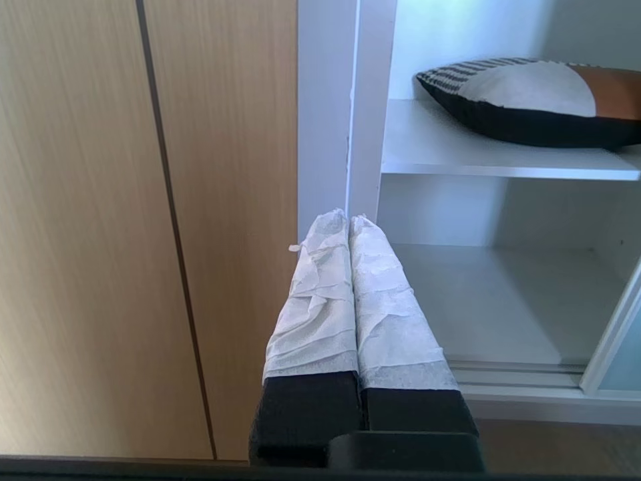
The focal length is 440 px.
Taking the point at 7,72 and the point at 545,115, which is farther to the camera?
the point at 545,115

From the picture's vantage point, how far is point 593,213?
1282 mm

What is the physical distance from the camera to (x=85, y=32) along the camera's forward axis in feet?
1.764

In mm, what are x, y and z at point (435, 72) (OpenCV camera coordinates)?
(279, -410, 1072)

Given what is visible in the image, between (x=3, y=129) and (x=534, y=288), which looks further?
(x=534, y=288)

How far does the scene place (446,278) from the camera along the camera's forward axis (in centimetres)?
118.7

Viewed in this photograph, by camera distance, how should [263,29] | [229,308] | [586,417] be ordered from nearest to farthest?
[263,29]
[229,308]
[586,417]

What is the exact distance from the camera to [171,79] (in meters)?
0.561

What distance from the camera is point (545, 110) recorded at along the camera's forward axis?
76.4cm

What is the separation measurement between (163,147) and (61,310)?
0.371m

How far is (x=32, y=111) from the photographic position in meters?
0.584

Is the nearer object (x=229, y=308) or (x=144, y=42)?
(x=144, y=42)

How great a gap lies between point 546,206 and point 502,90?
2.007 feet

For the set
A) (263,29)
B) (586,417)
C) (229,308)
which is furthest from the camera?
(586,417)

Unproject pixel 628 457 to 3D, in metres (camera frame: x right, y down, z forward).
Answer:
(0.645, 0.454, 0.918)

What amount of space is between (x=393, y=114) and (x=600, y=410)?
80.6 centimetres

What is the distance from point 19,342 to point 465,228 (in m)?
1.139

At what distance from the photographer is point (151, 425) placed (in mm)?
853

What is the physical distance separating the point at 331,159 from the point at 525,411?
705 millimetres

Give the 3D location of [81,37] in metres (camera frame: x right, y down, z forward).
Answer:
(-0.305, -0.260, 0.540)

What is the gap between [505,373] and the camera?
0.933 metres

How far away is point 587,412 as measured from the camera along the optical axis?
0.965 m

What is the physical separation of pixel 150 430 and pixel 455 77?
3.207 feet
